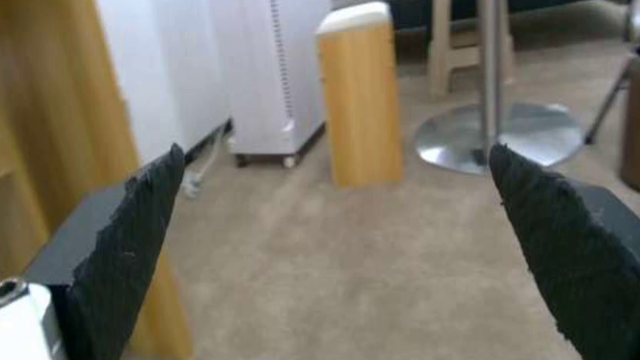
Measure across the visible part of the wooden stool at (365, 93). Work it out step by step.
Real size ≈ 21.9 cm
Opposite edges: (325, 98), (396, 90)
Apparent size = √((396 - 325)² + (98 - 90)²) = 71 px
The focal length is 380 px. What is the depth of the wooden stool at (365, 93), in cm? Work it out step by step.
Depth = focal length · real size / apparent size = 380 · 21.9 / 71 = 117.2 cm
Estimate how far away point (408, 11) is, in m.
2.178
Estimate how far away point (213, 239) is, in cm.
116.5
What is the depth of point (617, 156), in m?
1.039
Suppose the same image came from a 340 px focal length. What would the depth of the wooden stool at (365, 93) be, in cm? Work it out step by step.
Depth = focal length · real size / apparent size = 340 · 21.9 / 71 = 104.9 cm
